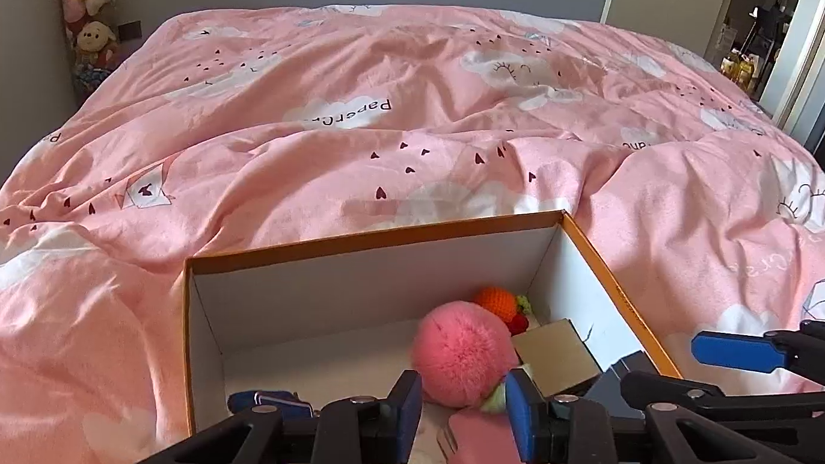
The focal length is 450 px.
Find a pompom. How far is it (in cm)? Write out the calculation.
Pixel: (462, 351)
Opposite edges: (443, 305), (482, 399)
Apparent span = √((482 − 443)² + (399 − 305)²) = 102 px
Physical span ≈ 7.6 cm
Depth = focal length × physical span / apparent span = 450 × 7.6 / 102 = 33.5 cm
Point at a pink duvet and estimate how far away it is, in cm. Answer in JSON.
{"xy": [245, 128], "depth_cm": 56.3}
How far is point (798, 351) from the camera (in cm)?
17.8
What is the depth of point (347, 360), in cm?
36.1
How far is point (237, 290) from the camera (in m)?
0.29
